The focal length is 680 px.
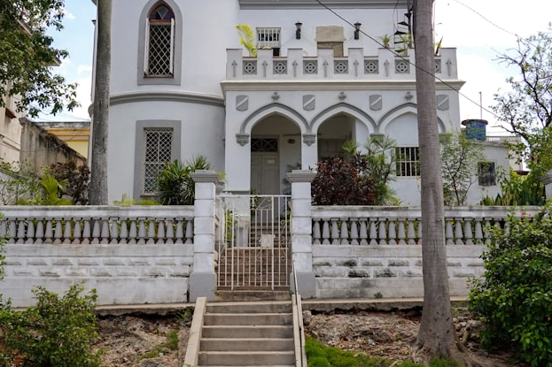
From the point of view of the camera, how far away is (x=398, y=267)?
11295mm

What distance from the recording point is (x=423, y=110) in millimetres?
9455

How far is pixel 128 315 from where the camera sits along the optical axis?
10477mm

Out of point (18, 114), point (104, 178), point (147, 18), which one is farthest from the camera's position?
point (18, 114)

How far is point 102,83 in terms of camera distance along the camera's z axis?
13841mm

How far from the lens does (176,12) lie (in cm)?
1885

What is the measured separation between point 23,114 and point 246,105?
955 cm

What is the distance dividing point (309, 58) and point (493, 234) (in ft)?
31.6

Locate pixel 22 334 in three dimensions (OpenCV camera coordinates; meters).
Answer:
(-3.26, 1.94, 8.82)

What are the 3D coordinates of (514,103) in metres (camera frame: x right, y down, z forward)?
(7.07, -2.37, 19.98)

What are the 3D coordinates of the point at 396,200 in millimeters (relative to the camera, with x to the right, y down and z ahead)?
(2743, 372, 15482)

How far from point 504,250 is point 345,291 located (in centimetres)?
282

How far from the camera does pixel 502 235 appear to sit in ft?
31.3

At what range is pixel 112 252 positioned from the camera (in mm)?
11065

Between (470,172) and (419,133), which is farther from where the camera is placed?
(470,172)

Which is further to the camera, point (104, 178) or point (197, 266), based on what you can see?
point (104, 178)

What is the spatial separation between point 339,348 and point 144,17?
1252cm

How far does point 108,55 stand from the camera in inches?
547

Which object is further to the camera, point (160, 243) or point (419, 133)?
point (160, 243)

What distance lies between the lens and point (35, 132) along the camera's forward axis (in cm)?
2282

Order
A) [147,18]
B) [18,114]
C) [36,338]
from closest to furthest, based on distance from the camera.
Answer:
1. [36,338]
2. [147,18]
3. [18,114]

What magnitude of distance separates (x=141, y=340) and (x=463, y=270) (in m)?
5.38

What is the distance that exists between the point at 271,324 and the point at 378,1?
43.8ft
